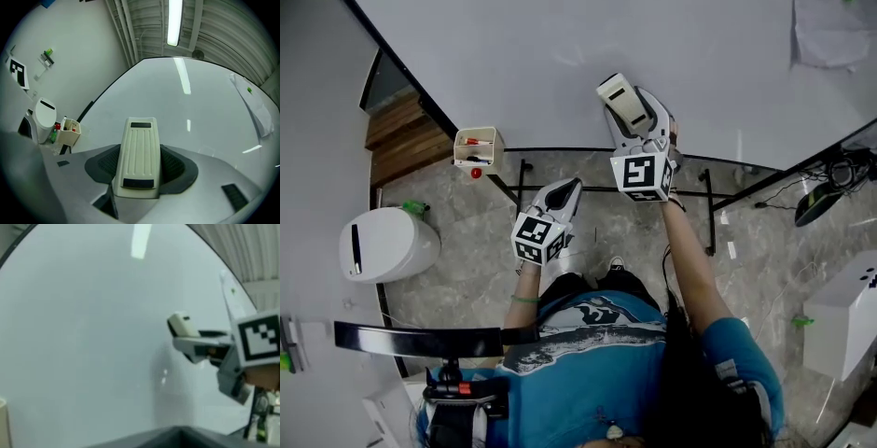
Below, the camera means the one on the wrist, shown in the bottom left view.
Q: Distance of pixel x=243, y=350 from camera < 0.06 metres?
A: No
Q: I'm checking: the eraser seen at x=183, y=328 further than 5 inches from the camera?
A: Yes
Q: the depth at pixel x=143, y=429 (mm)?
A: 234 millimetres
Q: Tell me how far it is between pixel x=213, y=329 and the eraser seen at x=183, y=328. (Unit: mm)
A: 244 millimetres
